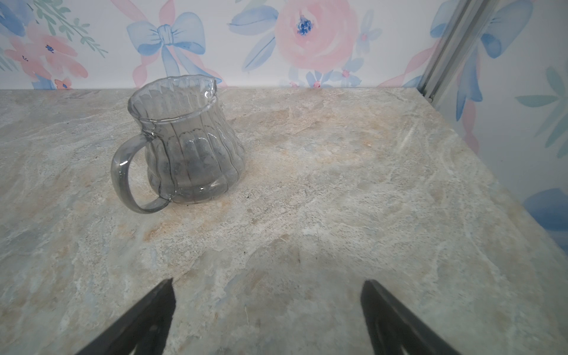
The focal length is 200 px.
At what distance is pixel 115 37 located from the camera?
374 millimetres

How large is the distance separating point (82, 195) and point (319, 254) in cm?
27.3

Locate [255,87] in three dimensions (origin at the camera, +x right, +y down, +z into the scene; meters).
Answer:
(-0.030, -0.181, 0.429)

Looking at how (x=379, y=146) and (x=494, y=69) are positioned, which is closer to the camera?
(x=379, y=146)

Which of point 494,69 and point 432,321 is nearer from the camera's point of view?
point 432,321

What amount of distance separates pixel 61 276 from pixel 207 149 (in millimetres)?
165

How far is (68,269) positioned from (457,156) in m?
0.443

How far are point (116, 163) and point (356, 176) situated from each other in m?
0.236

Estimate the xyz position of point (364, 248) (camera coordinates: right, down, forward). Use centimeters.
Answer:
(8.9, 6.2, 18.4)

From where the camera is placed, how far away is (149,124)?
6.16 inches

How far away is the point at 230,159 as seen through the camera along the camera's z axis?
0.209 metres

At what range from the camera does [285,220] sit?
205 mm

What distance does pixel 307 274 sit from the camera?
0.171 meters

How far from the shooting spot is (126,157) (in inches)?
5.87

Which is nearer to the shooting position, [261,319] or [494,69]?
[261,319]

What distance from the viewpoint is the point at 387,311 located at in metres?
0.075

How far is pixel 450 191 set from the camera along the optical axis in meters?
0.223

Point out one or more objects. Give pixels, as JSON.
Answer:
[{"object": "grey glass pitcher", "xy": [190, 144]}]
